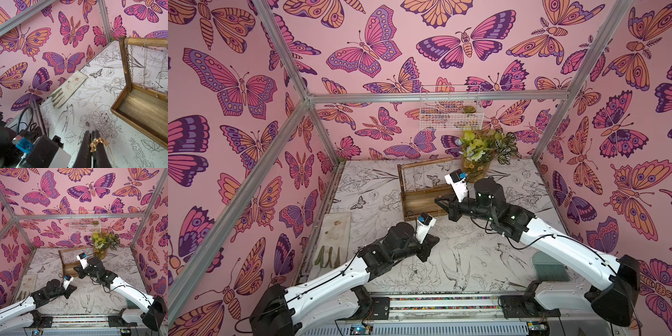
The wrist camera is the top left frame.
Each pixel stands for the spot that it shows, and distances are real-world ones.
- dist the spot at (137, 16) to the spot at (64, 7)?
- 414mm
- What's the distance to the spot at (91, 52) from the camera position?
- 762mm
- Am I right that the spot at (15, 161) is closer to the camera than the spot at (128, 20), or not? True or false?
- true
